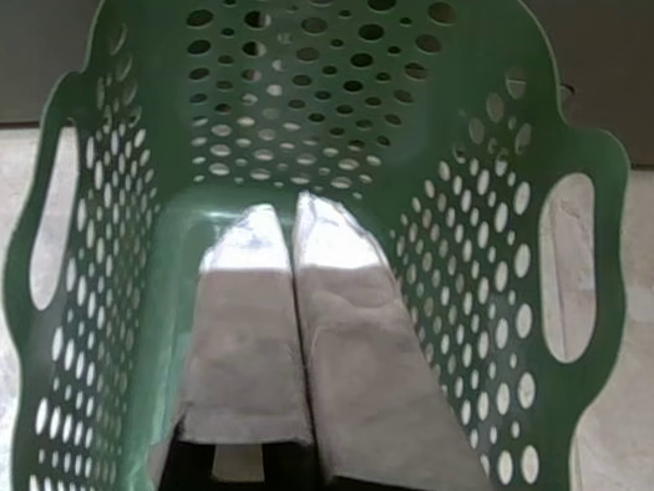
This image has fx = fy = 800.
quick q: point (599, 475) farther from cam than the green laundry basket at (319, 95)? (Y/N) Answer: Y
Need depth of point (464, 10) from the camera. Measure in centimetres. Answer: 51.2cm
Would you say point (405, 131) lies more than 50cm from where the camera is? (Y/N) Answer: Y
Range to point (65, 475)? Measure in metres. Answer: 0.459m
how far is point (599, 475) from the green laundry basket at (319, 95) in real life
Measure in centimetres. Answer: 41.1cm
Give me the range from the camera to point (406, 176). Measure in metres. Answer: 0.675m
